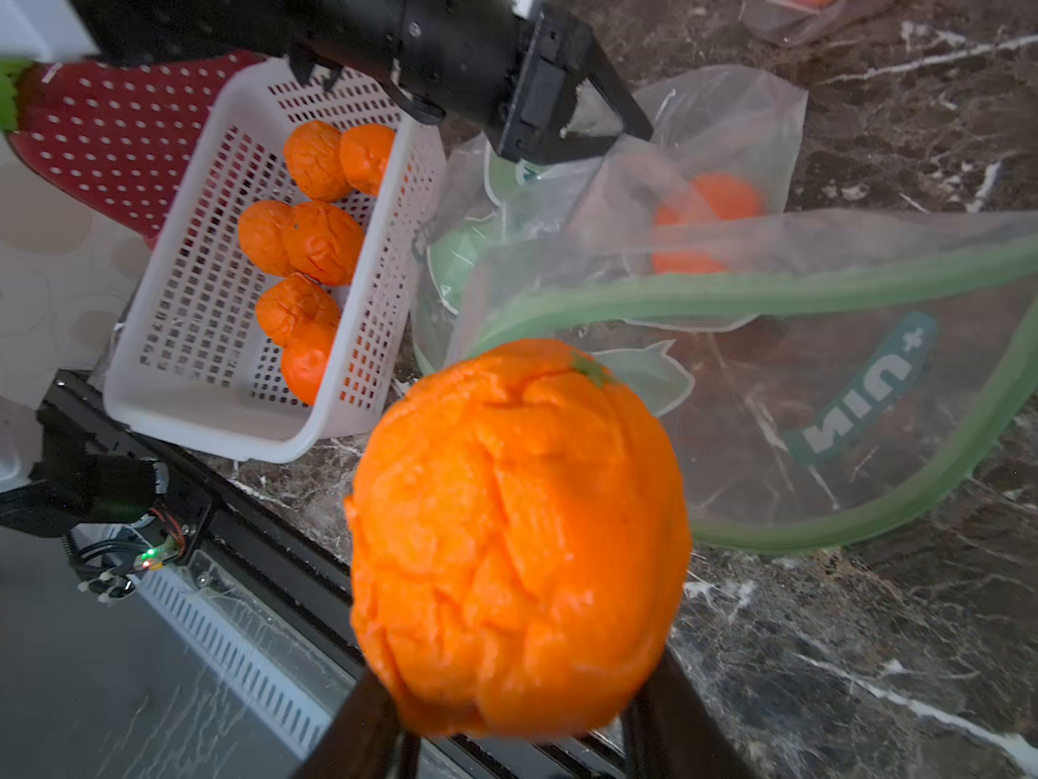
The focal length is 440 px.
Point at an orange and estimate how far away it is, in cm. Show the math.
Position in the image: (322, 234)
Endpoints: (312, 276), (333, 206)
Size in pixels = √((333 - 312)² + (276 - 206)²) = 73 px
Physical size ≈ 6.5 cm
Distance = focal length × physical size / size in pixels = 440 × 6.5 / 73 = 39.2 cm
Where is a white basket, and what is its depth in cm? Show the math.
Position in the image: (196, 387)
Endpoints: (164, 224), (409, 306)
Size in pixels = √((409 - 164)² + (306 - 224)²) = 258 px
Physical size ≈ 25.5 cm
Distance = focal length × physical size / size in pixels = 440 × 25.5 / 258 = 43.5 cm
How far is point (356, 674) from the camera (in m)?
0.35
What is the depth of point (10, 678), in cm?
48.2
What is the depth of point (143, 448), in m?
0.50
